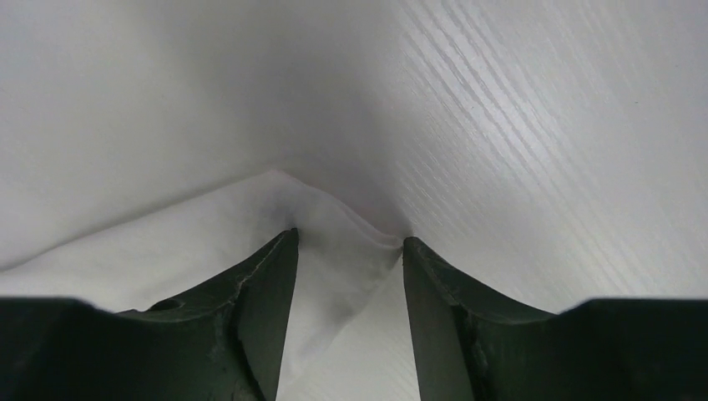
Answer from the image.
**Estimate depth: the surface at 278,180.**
I'd say 143 mm.

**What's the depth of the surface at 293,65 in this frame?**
Approximately 127 mm.

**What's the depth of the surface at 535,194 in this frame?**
Around 142 mm.

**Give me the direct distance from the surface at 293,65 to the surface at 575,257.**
The distance is about 138 mm.

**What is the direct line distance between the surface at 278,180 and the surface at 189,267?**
Just about 60 mm.

